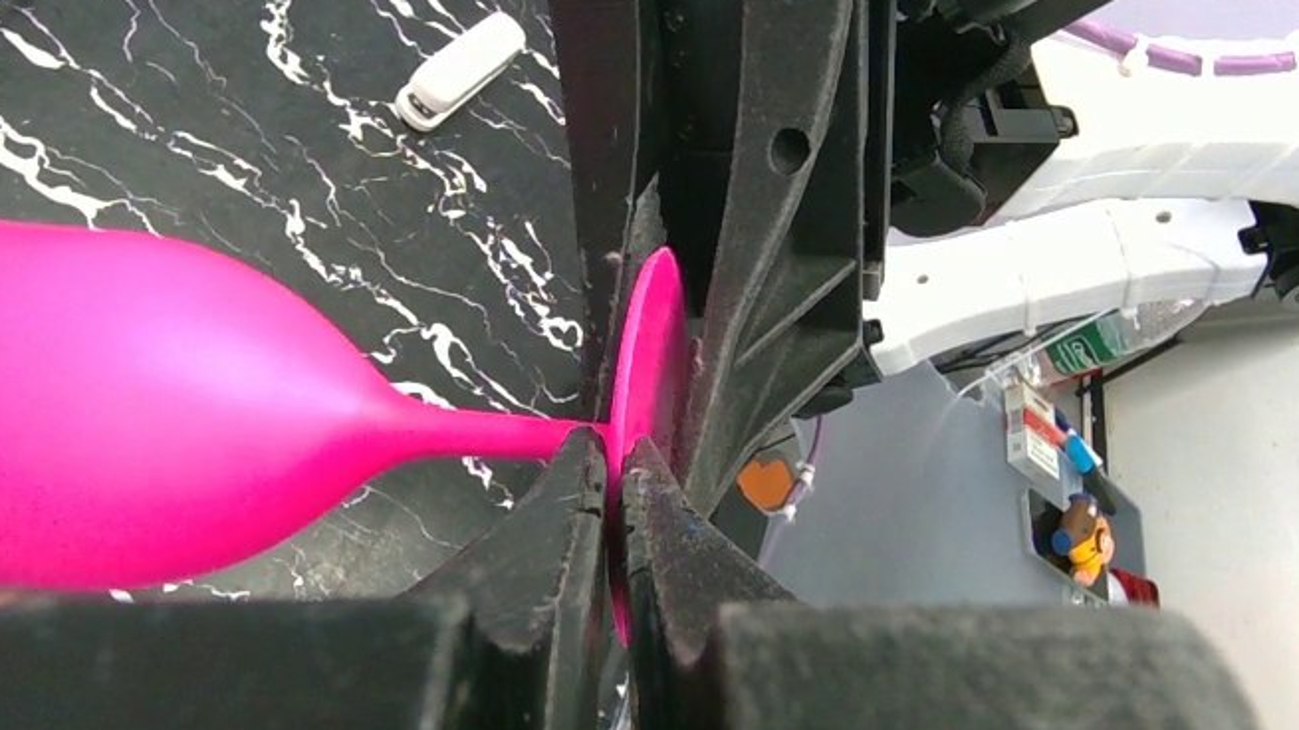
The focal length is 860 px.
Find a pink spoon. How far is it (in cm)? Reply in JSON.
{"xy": [38, 405], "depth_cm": 14.7}
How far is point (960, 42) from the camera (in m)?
0.268
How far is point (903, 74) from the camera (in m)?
0.284
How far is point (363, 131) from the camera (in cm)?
50.7
